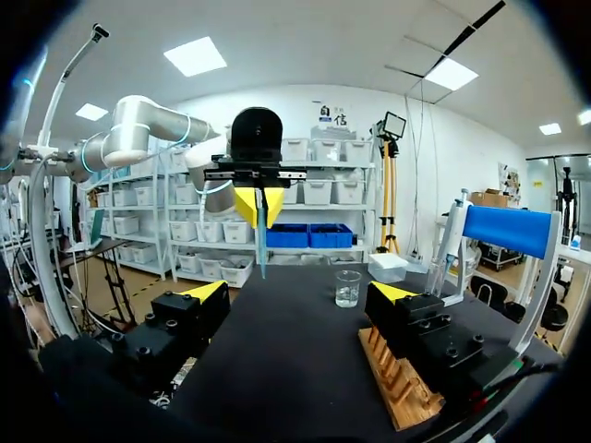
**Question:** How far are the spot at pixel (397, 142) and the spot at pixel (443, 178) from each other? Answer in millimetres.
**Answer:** It's about 969 mm.

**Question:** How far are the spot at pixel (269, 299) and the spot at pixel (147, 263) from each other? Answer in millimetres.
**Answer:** It's about 2699 mm.

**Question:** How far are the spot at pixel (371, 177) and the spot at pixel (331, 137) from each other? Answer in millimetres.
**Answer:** It's about 729 mm.

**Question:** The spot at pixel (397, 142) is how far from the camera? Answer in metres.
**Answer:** Its depth is about 2.315 m.

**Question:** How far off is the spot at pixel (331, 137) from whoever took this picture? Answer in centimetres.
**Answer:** The depth is 231.5 cm.

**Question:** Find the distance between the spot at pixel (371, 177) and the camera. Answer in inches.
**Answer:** 83.2 in from the camera.

